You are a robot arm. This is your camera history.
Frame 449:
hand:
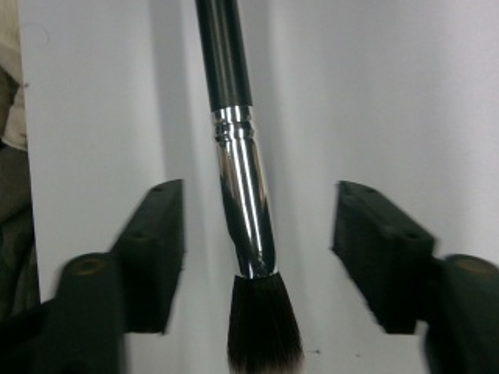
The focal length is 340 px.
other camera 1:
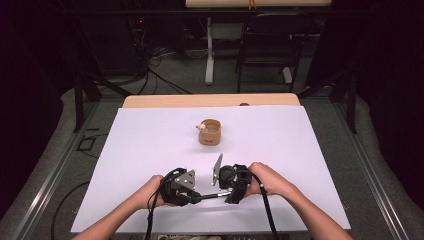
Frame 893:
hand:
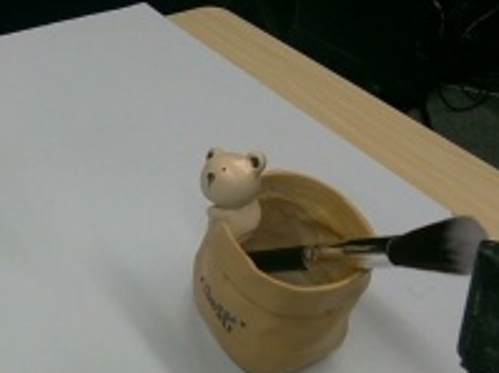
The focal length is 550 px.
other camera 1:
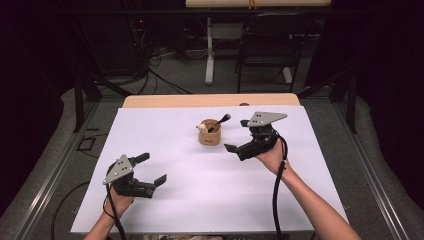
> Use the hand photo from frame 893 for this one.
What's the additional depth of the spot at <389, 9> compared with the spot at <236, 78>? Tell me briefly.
by 116.6 centimetres
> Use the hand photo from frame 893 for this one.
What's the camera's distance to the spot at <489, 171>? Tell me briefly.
Maybe 48.4 centimetres.
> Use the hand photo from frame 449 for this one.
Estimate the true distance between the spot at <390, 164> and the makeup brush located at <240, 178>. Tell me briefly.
Just about 8.7 centimetres.
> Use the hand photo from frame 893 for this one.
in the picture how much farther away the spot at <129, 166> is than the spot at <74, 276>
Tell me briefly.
The spot at <129, 166> sits 8.5 centimetres further back.
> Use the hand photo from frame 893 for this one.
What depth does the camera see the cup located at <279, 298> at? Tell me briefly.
Maybe 23.4 centimetres.
